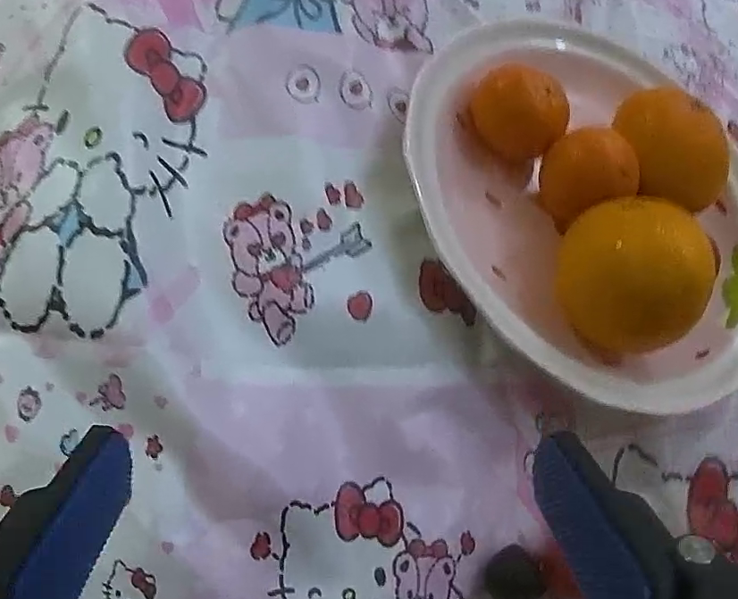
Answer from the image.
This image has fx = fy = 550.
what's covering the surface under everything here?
A pink and white cloth printed with cartoon characters covers it.
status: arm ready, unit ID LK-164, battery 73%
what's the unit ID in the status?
LK-164
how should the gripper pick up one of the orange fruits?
Close gently around its middle with light force so the skin doesn't bruise or split.
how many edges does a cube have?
A cube has 12 edges.
What is the distance between the camera and the point at column 202, row 561? I need it in cm. Round it.
15 centimetres
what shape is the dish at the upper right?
It looks oval, with a smooth raised rim.
